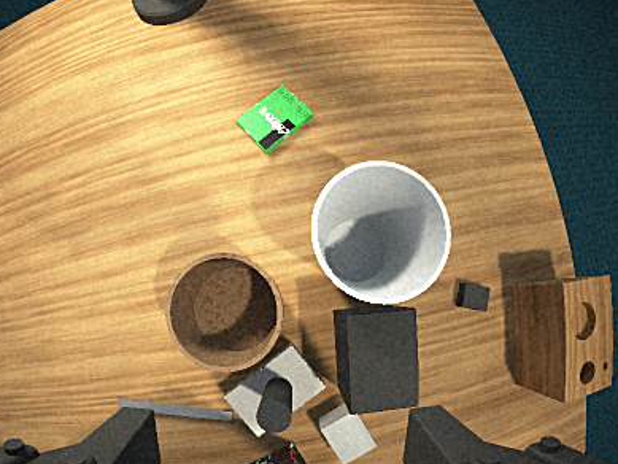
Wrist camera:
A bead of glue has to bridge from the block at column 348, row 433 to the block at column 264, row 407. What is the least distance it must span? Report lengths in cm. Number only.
2.3

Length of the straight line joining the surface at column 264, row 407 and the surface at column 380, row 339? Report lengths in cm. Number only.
8.5

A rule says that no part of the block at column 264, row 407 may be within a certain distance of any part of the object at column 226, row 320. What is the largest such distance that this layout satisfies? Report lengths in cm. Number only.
1.1

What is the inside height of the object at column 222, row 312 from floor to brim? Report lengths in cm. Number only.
5.3

